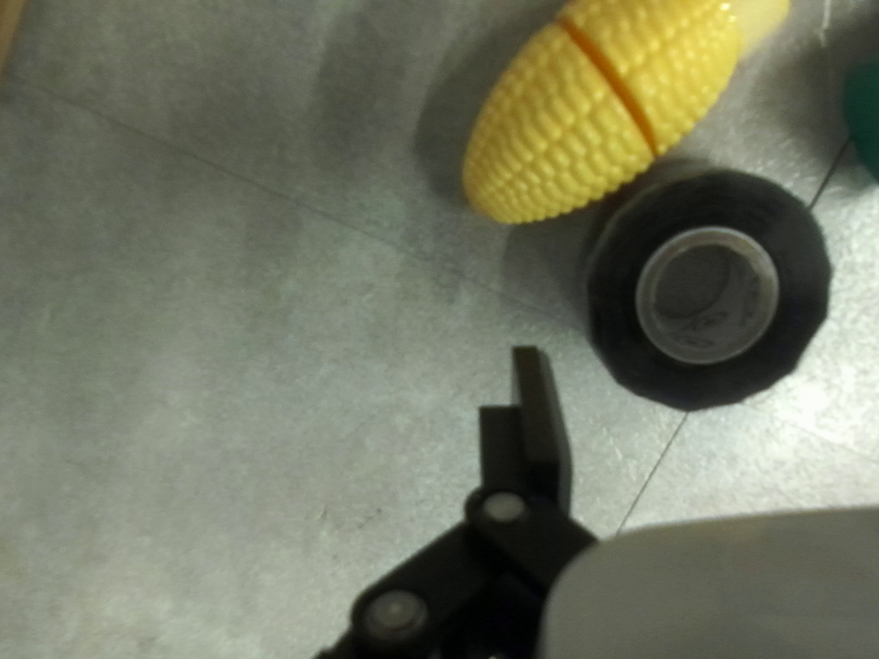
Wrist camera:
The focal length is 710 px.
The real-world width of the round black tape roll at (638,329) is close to 53 mm.
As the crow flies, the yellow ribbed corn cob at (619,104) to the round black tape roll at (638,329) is 50 mm.
